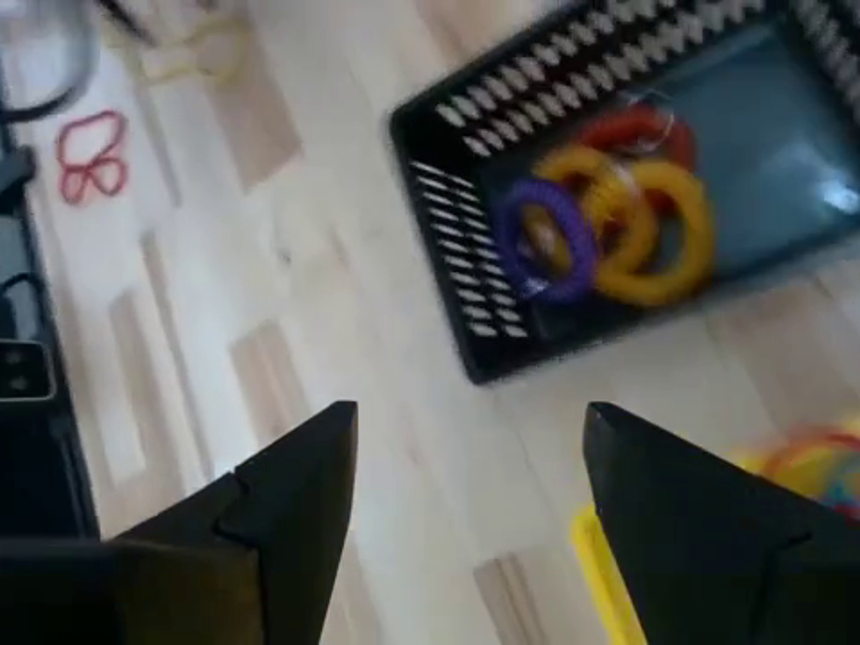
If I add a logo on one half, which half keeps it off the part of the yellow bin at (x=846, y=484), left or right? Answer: left
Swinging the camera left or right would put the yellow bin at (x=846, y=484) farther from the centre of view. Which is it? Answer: left
